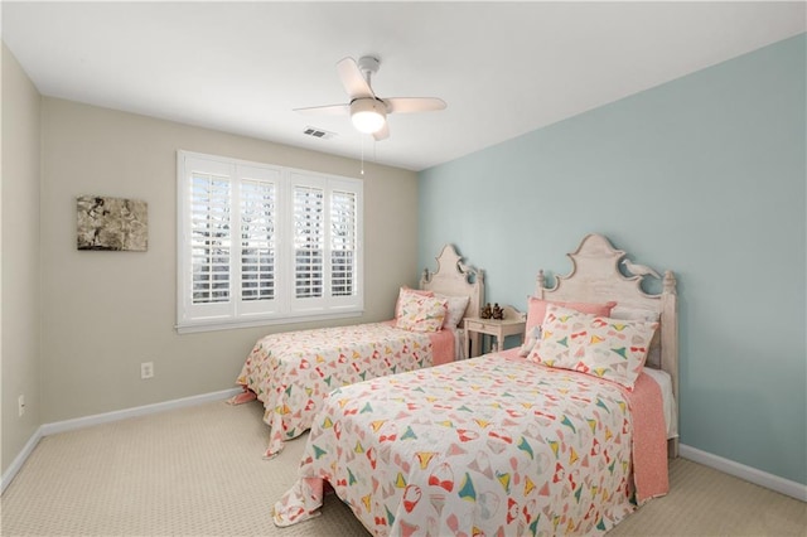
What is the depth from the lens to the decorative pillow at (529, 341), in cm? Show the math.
Opposite edges: (538, 325), (522, 357)
True span parallel to the image plane ≈ 27.2 cm
Span in the image = sqrt((538 - 522)^2 + (357 - 325)^2) = 36 px
Focal length ≈ 370 px
Depth = focal length * true span / span in the image = 370 * 27.2 / 36 = 279.6 cm
